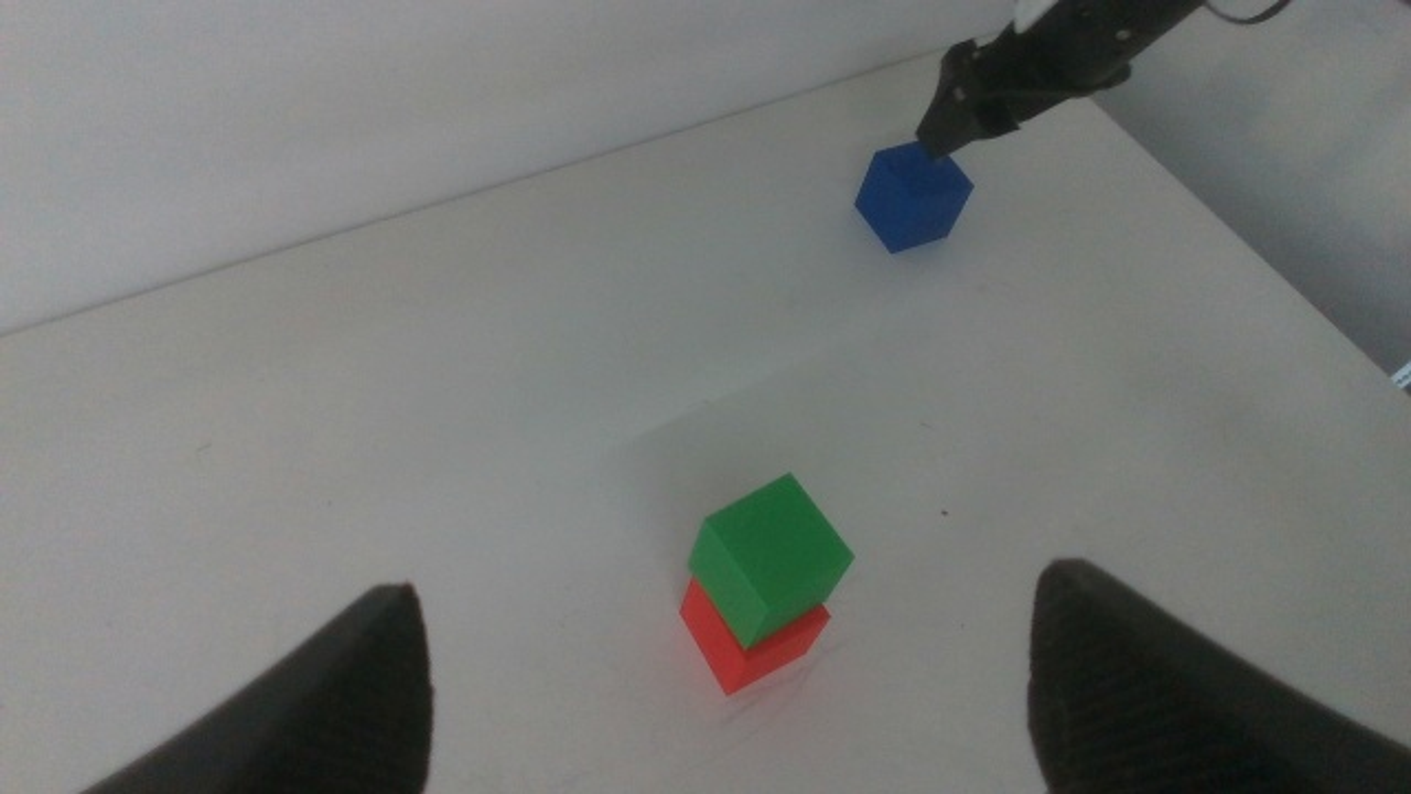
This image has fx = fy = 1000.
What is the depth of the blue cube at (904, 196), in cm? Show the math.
Actual size ≈ 6.8 cm
Edges: (867, 178), (954, 222)
Size in the image = √((954 - 867)² + (222 - 178)²) = 97 px
Distance = focal length · actual size / size in the image = 1000 · 6.8 / 97 = 70.1 cm
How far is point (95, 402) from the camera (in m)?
0.570
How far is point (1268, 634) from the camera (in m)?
0.567
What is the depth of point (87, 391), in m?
0.574
